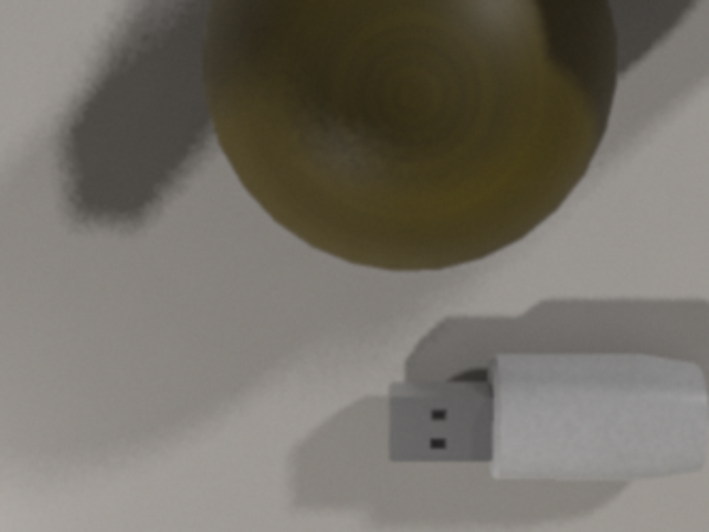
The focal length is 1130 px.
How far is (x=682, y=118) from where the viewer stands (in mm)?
129

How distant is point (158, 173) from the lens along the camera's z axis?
0.133 meters

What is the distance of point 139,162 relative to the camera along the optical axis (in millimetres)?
133

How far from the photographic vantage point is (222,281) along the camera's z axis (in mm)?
137

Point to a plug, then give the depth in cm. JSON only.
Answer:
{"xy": [558, 418], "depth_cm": 12.7}

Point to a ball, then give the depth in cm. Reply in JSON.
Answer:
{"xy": [409, 62], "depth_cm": 8.9}

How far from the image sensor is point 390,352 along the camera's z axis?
0.454ft

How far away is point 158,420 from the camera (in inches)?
5.60
